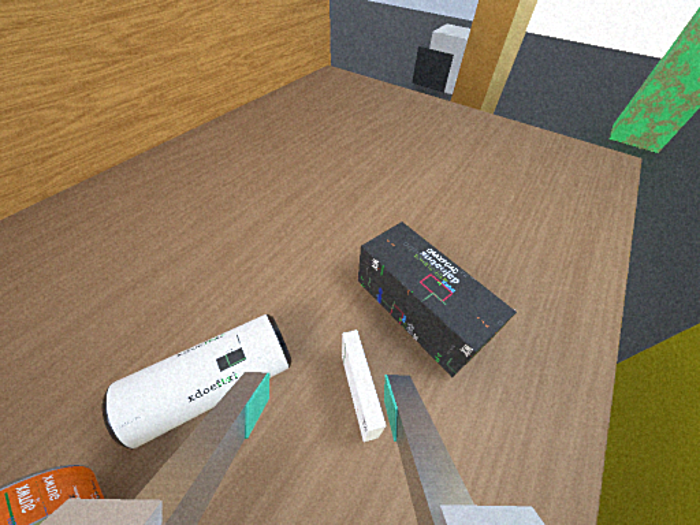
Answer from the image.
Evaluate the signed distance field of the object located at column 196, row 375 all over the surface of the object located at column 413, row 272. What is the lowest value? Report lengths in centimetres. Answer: 10.6cm
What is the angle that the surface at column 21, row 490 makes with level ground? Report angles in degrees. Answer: 43°
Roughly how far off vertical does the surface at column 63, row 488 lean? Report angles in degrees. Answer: 24°
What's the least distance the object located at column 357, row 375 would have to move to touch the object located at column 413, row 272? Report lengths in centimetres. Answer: 5.8cm
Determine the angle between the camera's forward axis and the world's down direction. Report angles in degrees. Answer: 39°
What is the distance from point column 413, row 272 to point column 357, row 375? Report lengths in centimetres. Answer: 10.7cm
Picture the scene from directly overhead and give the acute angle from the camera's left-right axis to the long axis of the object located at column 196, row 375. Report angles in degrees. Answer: 30°
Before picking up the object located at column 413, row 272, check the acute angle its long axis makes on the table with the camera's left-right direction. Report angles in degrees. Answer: 51°
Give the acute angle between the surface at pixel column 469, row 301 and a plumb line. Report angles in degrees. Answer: 90°
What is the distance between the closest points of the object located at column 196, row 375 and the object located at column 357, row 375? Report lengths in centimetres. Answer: 4.6cm
